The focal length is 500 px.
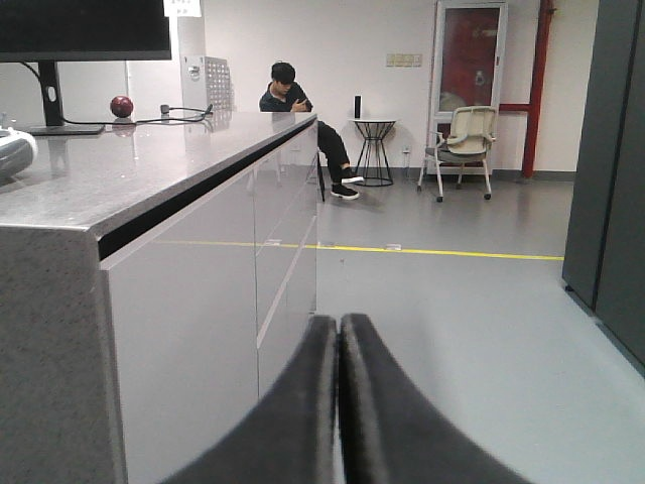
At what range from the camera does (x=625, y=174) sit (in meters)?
2.101

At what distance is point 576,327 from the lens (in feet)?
7.583

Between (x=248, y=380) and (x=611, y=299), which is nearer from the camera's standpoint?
(x=248, y=380)

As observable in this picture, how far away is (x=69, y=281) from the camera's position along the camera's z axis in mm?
448

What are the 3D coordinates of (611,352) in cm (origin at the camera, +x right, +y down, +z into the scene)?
(124.4, 54.3, 209.0)

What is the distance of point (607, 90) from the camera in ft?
7.427

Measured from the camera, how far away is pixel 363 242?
3.565 meters

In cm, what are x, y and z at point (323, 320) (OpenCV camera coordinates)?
(0.3, 2.2, 11.0)

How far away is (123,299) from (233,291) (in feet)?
1.369

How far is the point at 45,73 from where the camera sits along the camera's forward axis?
49.52 inches

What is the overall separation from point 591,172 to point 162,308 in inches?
94.78

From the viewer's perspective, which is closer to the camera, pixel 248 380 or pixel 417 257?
pixel 248 380

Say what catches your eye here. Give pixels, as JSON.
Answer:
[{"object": "grey counter", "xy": [152, 162]}]

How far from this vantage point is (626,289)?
2.063 m

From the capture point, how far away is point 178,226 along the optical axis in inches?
24.77

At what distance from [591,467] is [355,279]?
1.548 meters

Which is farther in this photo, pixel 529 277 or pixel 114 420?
pixel 529 277

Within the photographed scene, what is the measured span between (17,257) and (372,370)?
1.462 ft
